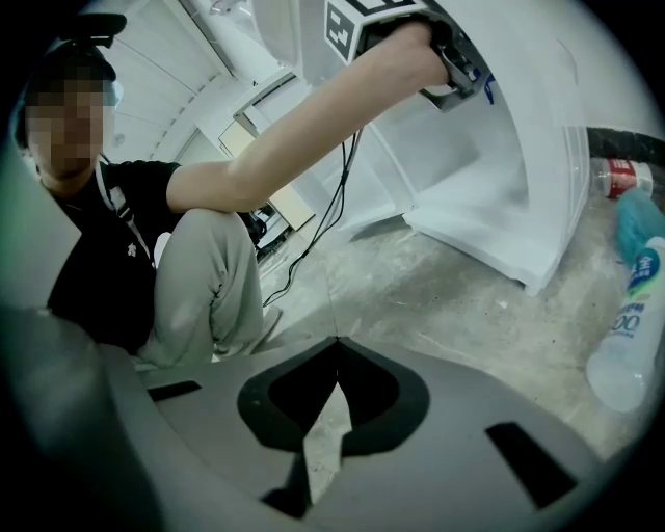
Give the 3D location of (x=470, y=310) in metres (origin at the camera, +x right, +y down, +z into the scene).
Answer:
(0.179, 0.061, 0.164)

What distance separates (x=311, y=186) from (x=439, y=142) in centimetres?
38.5

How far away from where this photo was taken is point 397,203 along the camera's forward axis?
333mm

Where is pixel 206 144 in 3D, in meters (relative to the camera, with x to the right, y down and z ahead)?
(-2.155, -2.006, 1.816)

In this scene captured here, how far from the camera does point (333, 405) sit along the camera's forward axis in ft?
0.599

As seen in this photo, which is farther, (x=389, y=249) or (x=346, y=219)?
(x=346, y=219)

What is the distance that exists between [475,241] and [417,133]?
0.233 metres

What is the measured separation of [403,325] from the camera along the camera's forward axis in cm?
21.9

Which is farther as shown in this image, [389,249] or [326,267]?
[326,267]

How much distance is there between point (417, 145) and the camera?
0.244 metres

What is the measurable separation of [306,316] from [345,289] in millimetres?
139

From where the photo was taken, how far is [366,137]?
25.6 centimetres

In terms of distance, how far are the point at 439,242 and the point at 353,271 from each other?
0.722 feet

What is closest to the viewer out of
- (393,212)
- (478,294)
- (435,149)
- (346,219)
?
(478,294)

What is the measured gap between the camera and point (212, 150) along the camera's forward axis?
6.107 ft

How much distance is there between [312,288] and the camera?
522 mm

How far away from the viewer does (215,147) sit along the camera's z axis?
179.4 centimetres

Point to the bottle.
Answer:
[629,334]
